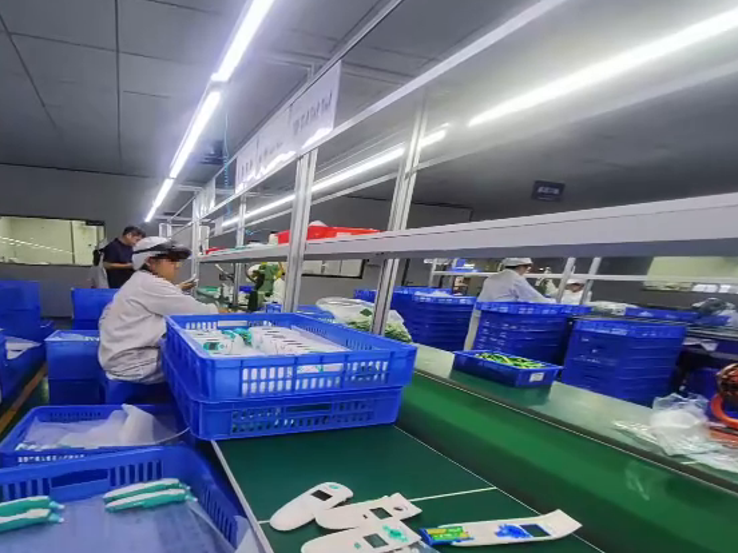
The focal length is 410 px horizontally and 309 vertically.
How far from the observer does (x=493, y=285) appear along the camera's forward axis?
198.4 cm

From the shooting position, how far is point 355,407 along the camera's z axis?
0.648m

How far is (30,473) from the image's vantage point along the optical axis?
1.245ft

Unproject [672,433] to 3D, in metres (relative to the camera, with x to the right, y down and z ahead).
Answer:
(0.469, 0.341, 0.771)

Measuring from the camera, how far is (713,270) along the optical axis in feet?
6.209

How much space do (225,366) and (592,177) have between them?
5.846ft

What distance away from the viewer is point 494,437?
74.9 cm

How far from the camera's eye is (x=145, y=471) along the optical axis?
0.493m

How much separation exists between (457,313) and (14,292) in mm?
1879

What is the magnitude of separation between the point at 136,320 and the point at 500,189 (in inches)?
71.42

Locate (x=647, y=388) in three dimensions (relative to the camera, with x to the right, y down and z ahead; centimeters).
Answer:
(87.0, 50.5, 159.2)

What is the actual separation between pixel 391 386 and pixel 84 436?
69.0 cm

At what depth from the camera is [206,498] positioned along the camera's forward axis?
475 millimetres

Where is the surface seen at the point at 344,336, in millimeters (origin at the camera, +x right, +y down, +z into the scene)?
(-48, 162, 862)

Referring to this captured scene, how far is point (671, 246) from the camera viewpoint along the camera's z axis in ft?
6.679

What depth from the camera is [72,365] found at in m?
0.982
